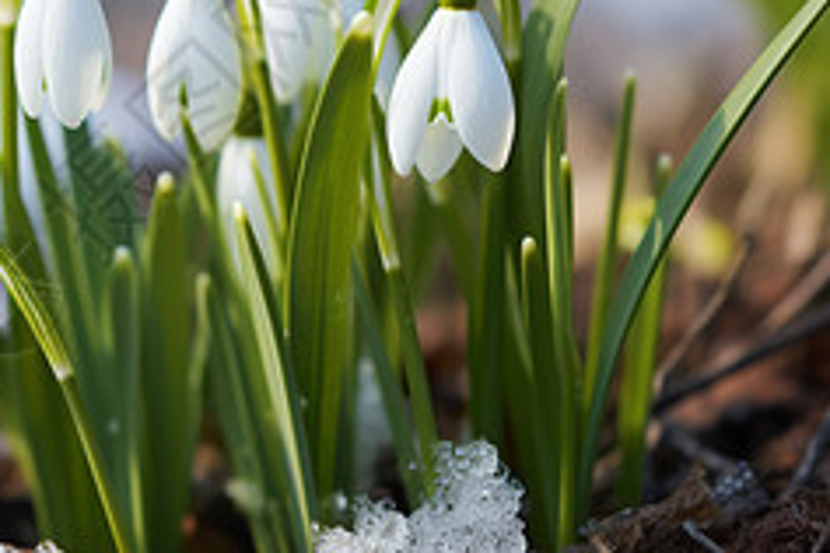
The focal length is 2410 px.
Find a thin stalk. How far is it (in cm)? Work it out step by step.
Location: (611, 229)
Edge pixels: (590, 383), (632, 75)
Apparent size = √((632 - 590)² + (383 - 75)²) = 311 px
Actual size ≈ 4.8 cm
Depth = focal length × actual size / apparent size = 2410 × 4.8 / 311 = 37.2 cm
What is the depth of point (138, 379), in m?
0.377
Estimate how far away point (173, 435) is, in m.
0.390
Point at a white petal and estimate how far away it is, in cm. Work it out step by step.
Location: (478, 89)
Edge pixels: (464, 12), (495, 169)
Apparent size = √((495 - 464)² + (169 - 12)²) = 160 px
Actual size ≈ 2.2 cm
Depth = focal length × actual size / apparent size = 2410 × 2.2 / 160 = 33.1 cm
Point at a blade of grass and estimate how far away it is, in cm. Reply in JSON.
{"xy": [695, 183], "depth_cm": 34.7}
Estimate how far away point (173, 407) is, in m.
0.388
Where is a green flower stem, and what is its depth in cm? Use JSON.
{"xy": [50, 355], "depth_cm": 35.3}
